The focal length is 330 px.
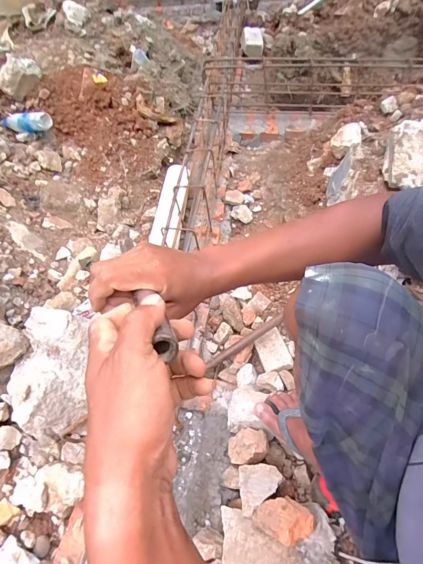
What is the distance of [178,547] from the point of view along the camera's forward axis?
0.586 ft

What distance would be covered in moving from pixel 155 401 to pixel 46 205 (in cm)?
97.6

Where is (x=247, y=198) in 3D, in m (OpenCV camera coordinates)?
(0.121, -0.280, 1.096)

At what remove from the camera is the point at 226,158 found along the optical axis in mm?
1234

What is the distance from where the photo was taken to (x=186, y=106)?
1.373 m

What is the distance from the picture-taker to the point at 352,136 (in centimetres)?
89.0

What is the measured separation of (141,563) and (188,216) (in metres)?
0.997

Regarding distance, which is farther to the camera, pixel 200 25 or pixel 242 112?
pixel 200 25

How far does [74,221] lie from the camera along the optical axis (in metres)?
1.014

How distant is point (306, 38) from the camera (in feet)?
4.274

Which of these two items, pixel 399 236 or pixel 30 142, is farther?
pixel 30 142

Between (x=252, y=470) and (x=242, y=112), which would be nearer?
(x=252, y=470)

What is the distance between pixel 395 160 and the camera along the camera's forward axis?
0.706 metres

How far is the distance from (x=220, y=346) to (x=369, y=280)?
1.992 ft

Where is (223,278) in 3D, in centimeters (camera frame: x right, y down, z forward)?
(1.4, -0.4, 35.5)

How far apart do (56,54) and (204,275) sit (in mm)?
1349

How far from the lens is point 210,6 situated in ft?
6.711

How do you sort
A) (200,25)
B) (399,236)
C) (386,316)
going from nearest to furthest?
(386,316), (399,236), (200,25)

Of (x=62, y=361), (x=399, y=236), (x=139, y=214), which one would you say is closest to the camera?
(x=399, y=236)

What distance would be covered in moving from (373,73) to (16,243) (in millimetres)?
1419

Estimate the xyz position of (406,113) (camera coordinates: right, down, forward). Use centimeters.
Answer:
(51.5, -44.6, 85.5)

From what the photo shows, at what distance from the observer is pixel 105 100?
1.159 m

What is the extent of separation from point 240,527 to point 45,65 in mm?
1539
